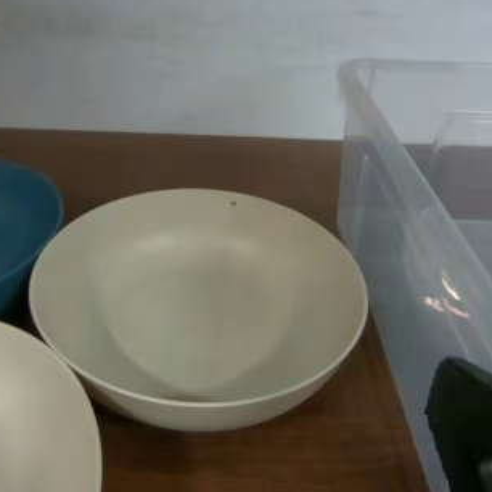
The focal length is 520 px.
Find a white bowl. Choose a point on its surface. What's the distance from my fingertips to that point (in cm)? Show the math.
Where the fingertips would meet: at (181, 390), depth ≈ 9.5 cm
White bowl: at (196, 291), depth ≈ 37.2 cm
Forward = object depth - fingertip depth = 37.2 - 9.5 = 27.7 cm
Right of the fingertips ≈ 0.8 cm
Down from the fingertips ≈ 2.8 cm
Total distance = √(forward² + right² + down²) = √(27.7² + 0.8² + 2.8²) = 27.9 cm
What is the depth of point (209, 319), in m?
0.350
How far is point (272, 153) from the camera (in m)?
0.582
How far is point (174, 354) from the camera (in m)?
0.323
